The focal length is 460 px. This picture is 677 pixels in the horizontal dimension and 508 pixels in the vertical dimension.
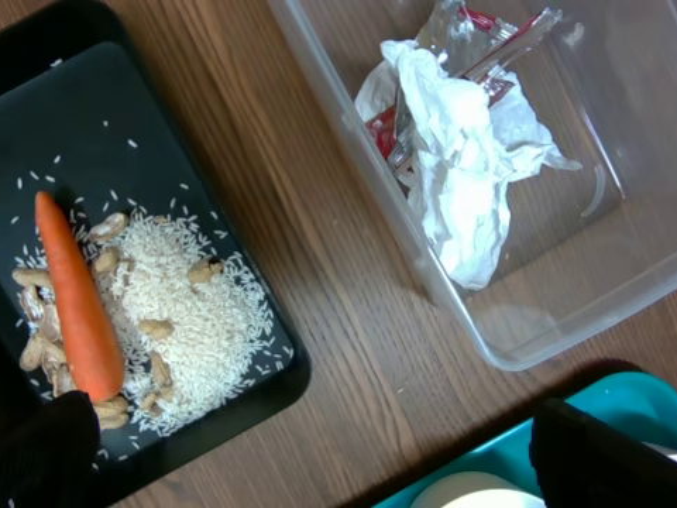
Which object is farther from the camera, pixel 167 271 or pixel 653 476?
pixel 167 271

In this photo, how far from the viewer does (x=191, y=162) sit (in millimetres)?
297

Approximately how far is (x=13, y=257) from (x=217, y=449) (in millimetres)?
188

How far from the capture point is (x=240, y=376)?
0.31m

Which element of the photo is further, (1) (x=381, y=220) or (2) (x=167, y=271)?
(1) (x=381, y=220)

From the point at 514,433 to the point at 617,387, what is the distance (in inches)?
3.24

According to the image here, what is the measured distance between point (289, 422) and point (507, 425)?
0.16 metres

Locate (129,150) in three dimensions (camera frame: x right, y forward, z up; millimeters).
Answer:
(-137, 293, 68)

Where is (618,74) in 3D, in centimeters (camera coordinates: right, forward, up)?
(18.1, 30.3, 11.6)

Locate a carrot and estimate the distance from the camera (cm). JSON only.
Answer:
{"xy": [78, 304], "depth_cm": 27.4}

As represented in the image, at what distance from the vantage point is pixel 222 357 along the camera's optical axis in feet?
1.00

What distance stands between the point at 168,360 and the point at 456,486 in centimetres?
20.9

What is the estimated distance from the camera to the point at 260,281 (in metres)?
0.31

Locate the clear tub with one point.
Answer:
[653, 268]

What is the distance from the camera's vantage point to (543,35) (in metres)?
0.32

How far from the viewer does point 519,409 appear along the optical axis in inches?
13.33

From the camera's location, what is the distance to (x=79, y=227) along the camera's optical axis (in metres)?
0.29

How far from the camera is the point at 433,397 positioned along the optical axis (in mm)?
330

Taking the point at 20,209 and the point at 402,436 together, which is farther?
the point at 402,436

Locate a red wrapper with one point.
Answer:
(385,134)
